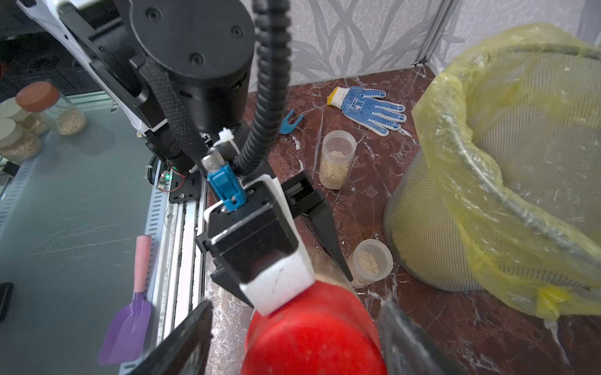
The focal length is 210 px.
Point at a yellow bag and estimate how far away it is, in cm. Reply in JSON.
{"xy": [514, 98], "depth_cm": 30.1}
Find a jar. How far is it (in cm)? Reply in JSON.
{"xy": [61, 119], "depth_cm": 58.8}
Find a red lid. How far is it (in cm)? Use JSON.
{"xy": [318, 336], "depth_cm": 8.4}
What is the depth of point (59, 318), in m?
0.40
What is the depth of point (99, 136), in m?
0.61
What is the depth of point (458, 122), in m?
0.20
